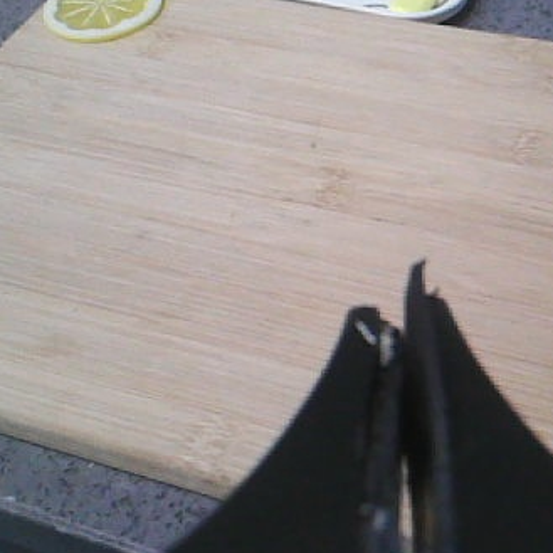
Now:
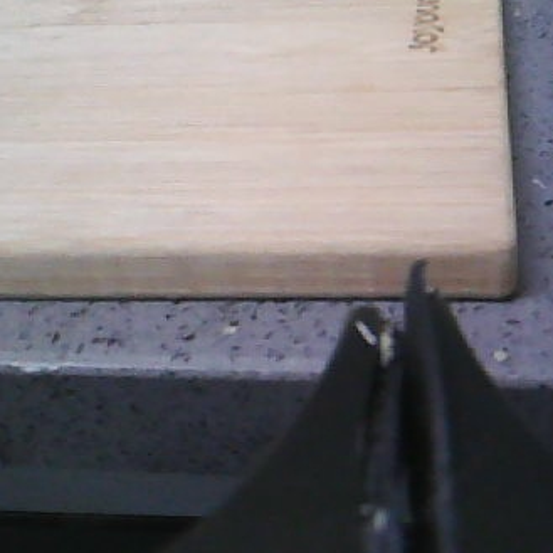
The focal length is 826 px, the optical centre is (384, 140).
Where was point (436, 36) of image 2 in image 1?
out of view
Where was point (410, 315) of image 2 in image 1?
on the gripper
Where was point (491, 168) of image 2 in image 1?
out of view
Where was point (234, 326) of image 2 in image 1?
out of view
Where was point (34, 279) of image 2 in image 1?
hidden
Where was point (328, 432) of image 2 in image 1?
on the gripper
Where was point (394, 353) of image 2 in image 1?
on the gripper
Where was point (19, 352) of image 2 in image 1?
out of view
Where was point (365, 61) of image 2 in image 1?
out of view
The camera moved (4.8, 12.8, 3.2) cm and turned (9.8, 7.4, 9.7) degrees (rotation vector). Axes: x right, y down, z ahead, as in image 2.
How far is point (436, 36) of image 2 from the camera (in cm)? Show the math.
Match in image 1: out of view, so can't triangulate
Estimated depth ≈ 25.8 cm
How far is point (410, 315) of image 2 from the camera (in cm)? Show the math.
Match in image 1: it moves with the camera, so can't triangulate
Estimated depth ≈ 10.7 cm
